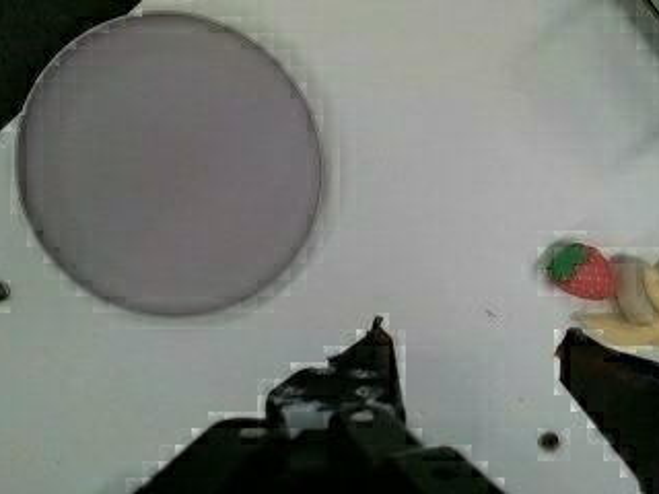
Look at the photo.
Question: Where in the image can you see the white table? If something is missing from the image, reply "not visible".
Answer: (447, 155)

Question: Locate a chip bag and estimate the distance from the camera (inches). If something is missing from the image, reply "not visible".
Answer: not visible

Question: is the spot at pixel (110, 110) closer than 25 in to the camera
Write 1 for yes and 0 for no.
Answer: 1

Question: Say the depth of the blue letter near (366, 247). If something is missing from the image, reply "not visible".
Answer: not visible

Question: What's the distance to the spot at pixel (62, 149) from the camera position?
Answer: 18.5 in

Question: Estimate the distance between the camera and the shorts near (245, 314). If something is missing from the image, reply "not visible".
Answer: not visible

